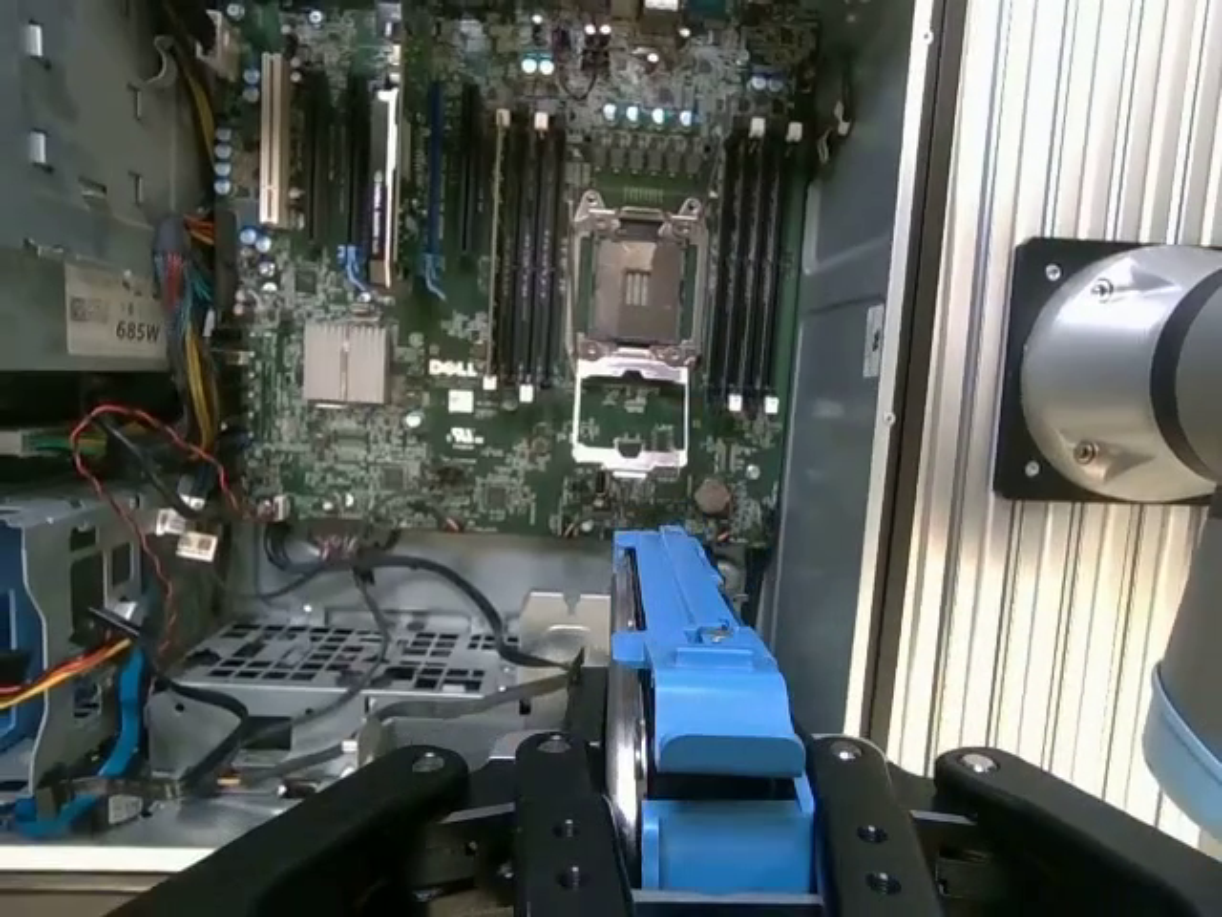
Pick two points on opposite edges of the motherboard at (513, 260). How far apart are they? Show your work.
True span ≈ 31.2 cm
Opposite edges: (232, 248), (797, 274)
Span in the image = √((797 - 232)² + (274 - 248)²) = 566 px
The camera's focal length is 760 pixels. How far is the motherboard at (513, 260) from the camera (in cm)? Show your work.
Distance from the camera = focal length · true span / span in the image = 760 · 31.2 / 566 = 41.9 cm
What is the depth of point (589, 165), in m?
0.416
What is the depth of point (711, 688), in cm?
10.7
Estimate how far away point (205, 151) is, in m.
0.406
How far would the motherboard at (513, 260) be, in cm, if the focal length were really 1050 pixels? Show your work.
Distance from the camera = focal length · true span / span in the image = 1050 · 31.2 / 566 = 57.9 cm
